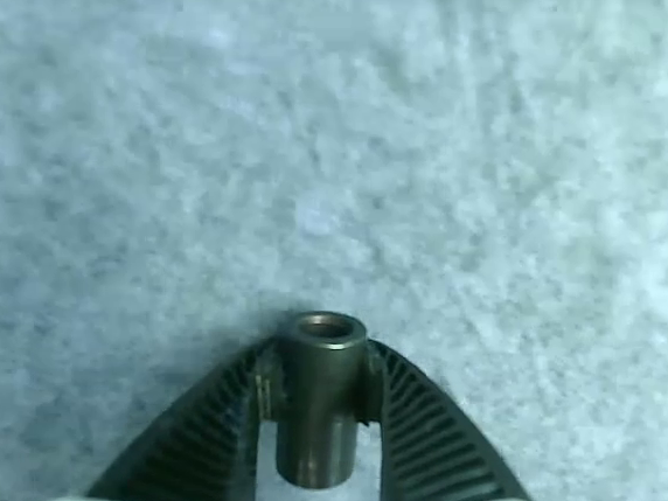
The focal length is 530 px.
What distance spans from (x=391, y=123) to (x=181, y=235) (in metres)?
0.053

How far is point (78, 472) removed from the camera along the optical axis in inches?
5.34

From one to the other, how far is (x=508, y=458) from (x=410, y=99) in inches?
3.75

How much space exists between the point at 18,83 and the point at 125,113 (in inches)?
0.87

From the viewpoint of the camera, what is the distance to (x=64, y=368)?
5.02 inches

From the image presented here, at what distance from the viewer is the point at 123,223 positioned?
119 mm

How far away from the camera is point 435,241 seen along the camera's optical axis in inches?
4.78

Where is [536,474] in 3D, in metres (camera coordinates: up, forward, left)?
(-0.060, 0.139, -0.054)

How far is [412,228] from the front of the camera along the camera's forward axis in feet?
0.396

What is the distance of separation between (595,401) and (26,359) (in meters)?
0.141

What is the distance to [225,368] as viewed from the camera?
0.110 m

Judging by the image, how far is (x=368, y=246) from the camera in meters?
0.121

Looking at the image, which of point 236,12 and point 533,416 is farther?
point 533,416

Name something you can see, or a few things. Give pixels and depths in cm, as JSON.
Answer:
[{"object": "sleeve", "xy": [319, 418], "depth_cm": 11.3}]

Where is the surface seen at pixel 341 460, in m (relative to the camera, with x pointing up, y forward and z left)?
(-0.047, 0.118, -0.002)

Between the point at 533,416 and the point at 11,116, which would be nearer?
the point at 11,116

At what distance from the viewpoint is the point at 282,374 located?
113 millimetres
